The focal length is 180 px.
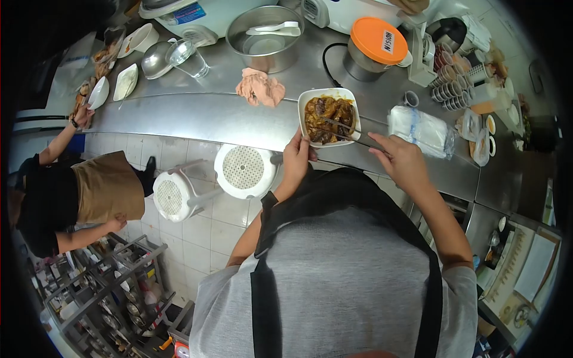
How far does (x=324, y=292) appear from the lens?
0.542 feet

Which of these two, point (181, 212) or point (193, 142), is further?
point (193, 142)

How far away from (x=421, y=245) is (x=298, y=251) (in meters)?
0.158

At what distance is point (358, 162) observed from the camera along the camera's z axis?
0.462 m

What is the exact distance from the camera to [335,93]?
41.7cm

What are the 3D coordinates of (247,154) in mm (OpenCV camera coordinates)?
(-195, -159, 863)

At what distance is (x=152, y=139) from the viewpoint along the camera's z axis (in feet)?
4.087

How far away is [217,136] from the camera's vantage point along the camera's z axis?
1.617ft

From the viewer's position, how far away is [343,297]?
0.518 ft

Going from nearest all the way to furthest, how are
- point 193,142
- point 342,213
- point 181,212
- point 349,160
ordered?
1. point 342,213
2. point 349,160
3. point 181,212
4. point 193,142

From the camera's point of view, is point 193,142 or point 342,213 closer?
point 342,213

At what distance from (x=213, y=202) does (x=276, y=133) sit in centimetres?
113.8

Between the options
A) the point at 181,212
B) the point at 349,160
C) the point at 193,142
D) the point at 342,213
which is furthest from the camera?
the point at 193,142

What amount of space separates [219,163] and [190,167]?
0.606 m

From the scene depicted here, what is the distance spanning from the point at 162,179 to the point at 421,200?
3.854 ft

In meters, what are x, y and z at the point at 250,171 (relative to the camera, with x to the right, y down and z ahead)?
(-0.180, -0.078, 0.881)

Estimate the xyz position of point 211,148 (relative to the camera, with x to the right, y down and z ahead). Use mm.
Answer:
(-600, -306, 1333)

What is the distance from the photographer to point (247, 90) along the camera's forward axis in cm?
44.2

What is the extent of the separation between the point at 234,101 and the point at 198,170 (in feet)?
3.361

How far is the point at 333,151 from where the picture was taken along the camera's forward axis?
47.5 cm

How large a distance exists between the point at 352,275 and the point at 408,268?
0.221 feet

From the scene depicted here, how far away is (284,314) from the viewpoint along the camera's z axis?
15.2 cm
